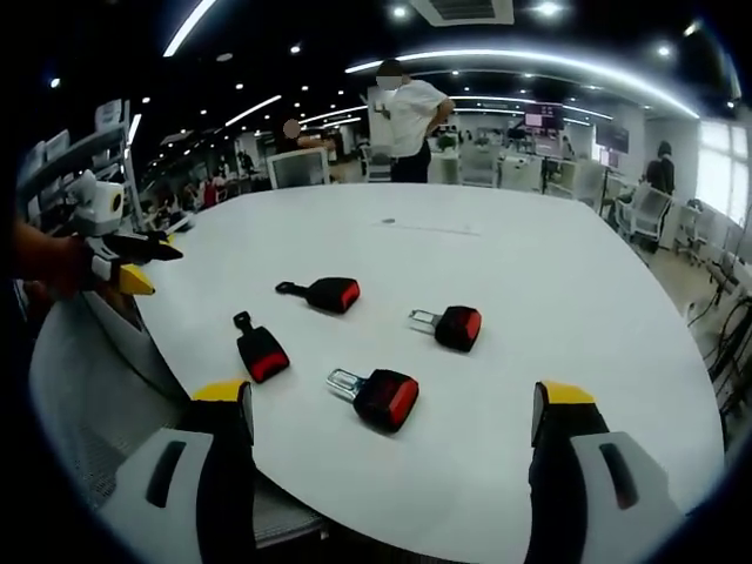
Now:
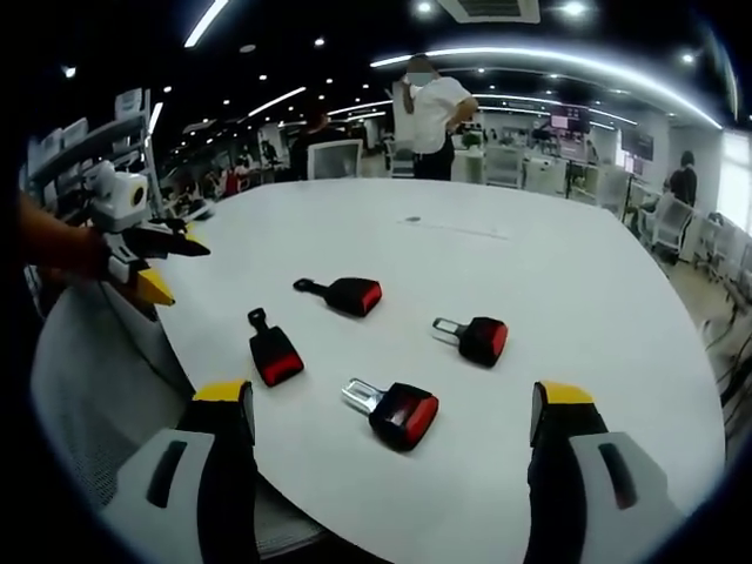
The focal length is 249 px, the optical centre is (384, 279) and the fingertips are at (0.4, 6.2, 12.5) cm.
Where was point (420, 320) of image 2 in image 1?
[397, 312]
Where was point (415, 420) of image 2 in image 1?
[397, 403]
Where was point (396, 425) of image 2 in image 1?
[379, 409]
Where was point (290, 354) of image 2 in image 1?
[276, 351]
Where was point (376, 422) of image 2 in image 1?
[361, 408]
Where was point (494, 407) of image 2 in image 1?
[472, 388]
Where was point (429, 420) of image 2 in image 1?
[411, 402]
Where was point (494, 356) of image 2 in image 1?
[469, 340]
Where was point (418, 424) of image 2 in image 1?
[401, 407]
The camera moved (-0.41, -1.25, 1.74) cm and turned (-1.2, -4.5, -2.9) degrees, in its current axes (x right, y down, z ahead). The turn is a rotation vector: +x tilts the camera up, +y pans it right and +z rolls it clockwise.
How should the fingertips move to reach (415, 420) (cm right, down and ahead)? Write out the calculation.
In image 1: (397, 403)
Lens distortion: too large to triangulate
Depth ≈ 17.6 cm
Right of the camera ≈ 2.5 cm
Down from the camera ≈ 11.3 cm
From the fingertips = (right, down, depth) − fingertips = (2.5, 11.3, 17.6) − (0.4, 6.2, 12.5) = (2.1, 5.1, 5.1) cm
Is that point where the fingertips would close? no
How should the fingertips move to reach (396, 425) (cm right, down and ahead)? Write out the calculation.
In image 1: (379, 409)
Lens distortion: too large to triangulate
Depth ≈ 17.4 cm
Right of the camera ≈ 1.0 cm
Down from the camera ≈ 11.7 cm
From the fingertips = (right, down, depth) − fingertips = (1.0, 11.7, 17.4) − (0.4, 6.2, 12.5) = (0.6, 5.5, 4.9) cm
Is that point where the fingertips would close? no
